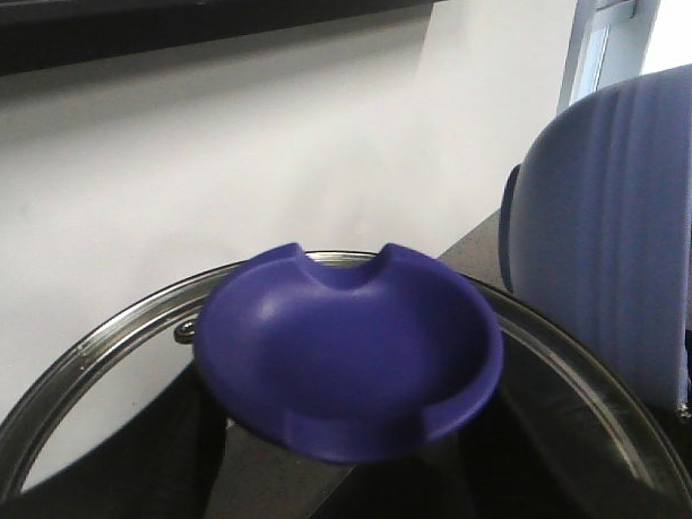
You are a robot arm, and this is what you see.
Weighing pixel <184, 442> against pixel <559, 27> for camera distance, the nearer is pixel <184, 442>.
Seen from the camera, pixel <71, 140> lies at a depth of twenty-seven centimetres.
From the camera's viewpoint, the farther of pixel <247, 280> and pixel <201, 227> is pixel <201, 227>.
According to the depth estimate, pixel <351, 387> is ten centimetres from the camera.
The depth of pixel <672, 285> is twenty-two centimetres.
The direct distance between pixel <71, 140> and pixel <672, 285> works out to twenty-seven centimetres.
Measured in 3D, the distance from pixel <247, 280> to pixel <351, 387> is three centimetres.
